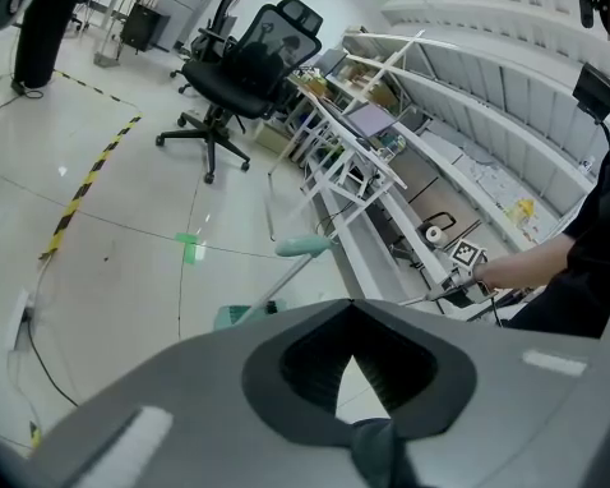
Please determine how far apart the surface at (259, 192) and the surface at (281, 213) are. 232mm
What distance separates the surface at (306, 35) from the surface at (204, 330)? 1785mm
How far apart are the surface at (252, 72) and the surface at (489, 111) in real space, point to point? 1566mm
camera to the surface at (489, 111) distance pls 613mm
I want the one farther from the camera, the surface at (346, 61) or the surface at (252, 72). the surface at (346, 61)
